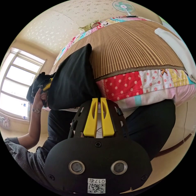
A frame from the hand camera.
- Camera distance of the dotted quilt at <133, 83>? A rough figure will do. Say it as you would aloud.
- sixteen centimetres
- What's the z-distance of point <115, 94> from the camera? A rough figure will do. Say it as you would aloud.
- nineteen centimetres
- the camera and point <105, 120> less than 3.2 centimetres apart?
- no
